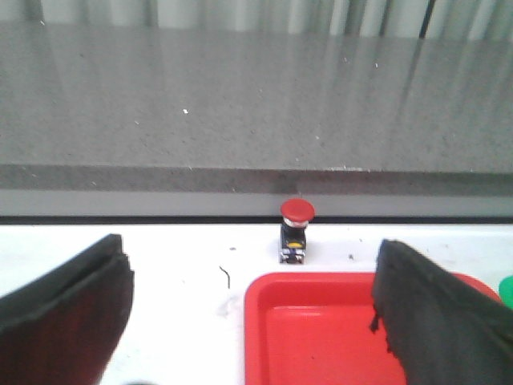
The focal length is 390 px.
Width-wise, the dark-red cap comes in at 3.9 cm.
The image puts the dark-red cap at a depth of 45.1 cm.
